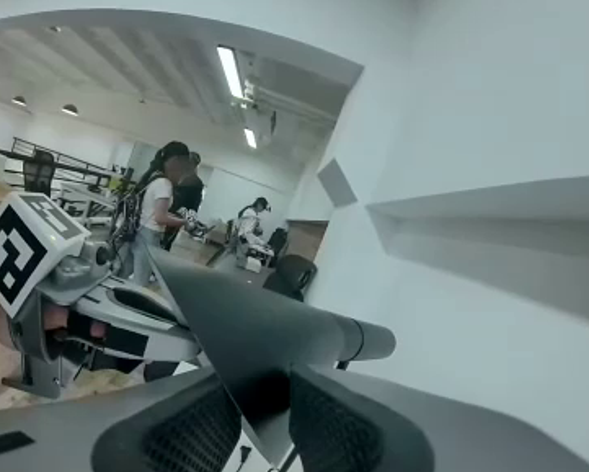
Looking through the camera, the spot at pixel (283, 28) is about 1.0 m away.
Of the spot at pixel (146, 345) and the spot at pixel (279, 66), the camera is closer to the spot at pixel (146, 345).
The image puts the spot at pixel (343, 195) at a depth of 1.1 m.
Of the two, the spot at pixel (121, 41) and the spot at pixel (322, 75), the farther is the spot at pixel (121, 41).
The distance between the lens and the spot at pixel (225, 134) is 5.0 m.
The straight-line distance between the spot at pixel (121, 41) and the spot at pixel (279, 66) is 3.0 m.
